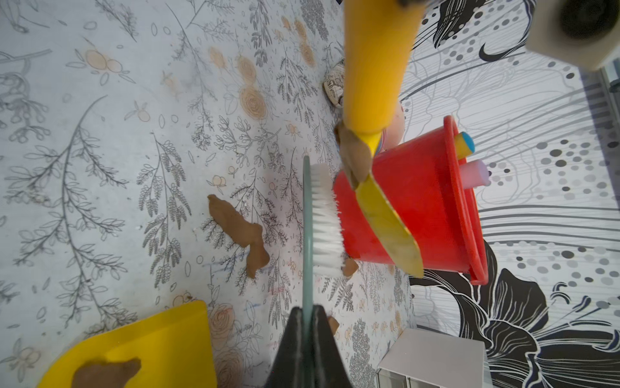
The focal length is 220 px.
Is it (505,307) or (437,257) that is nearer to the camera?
(437,257)

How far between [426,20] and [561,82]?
1.161 feet

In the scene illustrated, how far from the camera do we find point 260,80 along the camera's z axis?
0.281 m

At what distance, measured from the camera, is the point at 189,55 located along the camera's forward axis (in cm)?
21.2

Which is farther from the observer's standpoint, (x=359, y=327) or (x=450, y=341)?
(x=450, y=341)

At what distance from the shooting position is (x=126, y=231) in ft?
0.505

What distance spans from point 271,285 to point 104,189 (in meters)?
0.167

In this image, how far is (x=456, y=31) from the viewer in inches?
22.75

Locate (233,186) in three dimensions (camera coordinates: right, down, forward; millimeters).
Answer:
(-77, -7, 226)

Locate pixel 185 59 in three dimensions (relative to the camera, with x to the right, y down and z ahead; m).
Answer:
(-0.117, -0.120, 0.208)

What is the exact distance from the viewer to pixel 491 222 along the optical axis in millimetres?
520

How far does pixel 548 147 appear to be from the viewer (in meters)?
0.466

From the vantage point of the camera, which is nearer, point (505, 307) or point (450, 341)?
point (450, 341)

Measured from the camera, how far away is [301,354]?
0.070 metres

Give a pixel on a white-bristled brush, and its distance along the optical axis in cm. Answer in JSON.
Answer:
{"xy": [324, 215], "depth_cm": 11.8}

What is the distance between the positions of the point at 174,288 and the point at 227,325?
0.059 m

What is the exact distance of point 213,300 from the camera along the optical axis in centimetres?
19.1

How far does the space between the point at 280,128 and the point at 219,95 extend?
88mm
